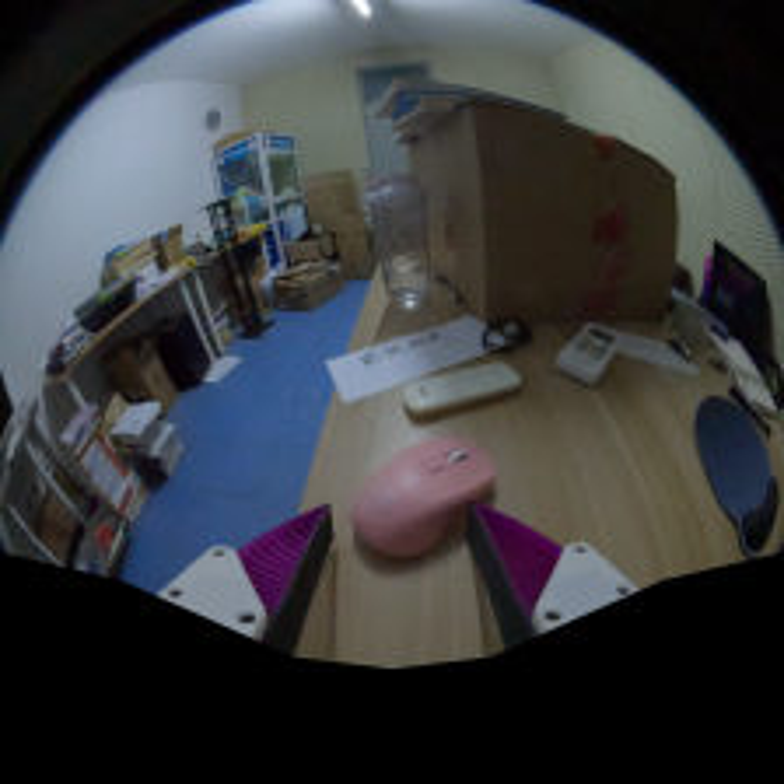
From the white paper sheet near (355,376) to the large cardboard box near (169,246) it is 2279mm.
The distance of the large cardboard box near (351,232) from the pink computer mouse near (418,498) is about 3090mm.
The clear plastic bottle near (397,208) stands 200mm high.
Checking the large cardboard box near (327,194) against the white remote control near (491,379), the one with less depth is the white remote control.
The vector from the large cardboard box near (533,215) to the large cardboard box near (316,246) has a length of 2828mm.
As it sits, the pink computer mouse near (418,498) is 36mm tall.
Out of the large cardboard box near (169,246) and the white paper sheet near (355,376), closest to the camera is the white paper sheet.
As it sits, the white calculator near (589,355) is 18mm tall.
